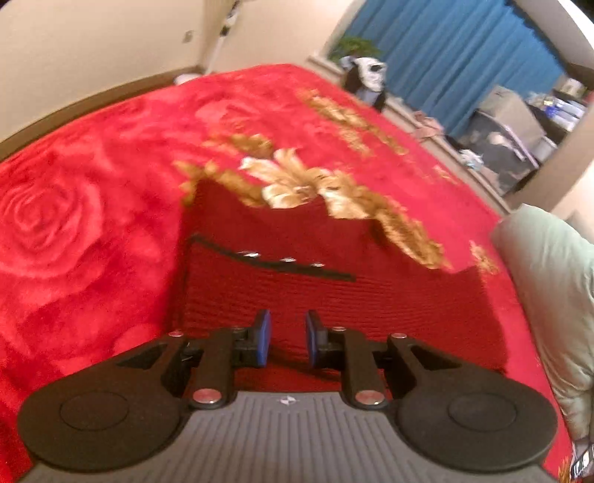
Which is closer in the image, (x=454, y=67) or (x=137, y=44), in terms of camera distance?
(x=137, y=44)

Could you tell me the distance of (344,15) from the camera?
4.289ft

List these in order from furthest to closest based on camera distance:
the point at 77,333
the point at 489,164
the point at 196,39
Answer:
the point at 489,164 > the point at 196,39 > the point at 77,333

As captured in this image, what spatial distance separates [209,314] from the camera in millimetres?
169

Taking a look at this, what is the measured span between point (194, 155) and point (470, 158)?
79.32 inches

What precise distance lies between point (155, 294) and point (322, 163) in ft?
1.298

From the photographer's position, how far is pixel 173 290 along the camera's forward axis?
21.1 cm

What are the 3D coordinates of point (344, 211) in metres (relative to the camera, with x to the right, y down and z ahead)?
(0.084, -0.058, 0.424)

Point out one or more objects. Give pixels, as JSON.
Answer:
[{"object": "dark red ribbed-knit sweater", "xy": [334, 297]}]

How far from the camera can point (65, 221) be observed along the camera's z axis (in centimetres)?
18.8

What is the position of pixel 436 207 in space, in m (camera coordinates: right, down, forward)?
(0.415, -0.119, 0.704)

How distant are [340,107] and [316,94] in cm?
10.9

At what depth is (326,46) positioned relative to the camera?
4.930 ft

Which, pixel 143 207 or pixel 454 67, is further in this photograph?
pixel 454 67

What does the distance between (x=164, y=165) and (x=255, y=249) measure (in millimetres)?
171

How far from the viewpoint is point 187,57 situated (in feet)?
4.686

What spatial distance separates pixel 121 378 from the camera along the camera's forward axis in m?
0.059

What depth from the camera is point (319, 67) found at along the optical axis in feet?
5.039
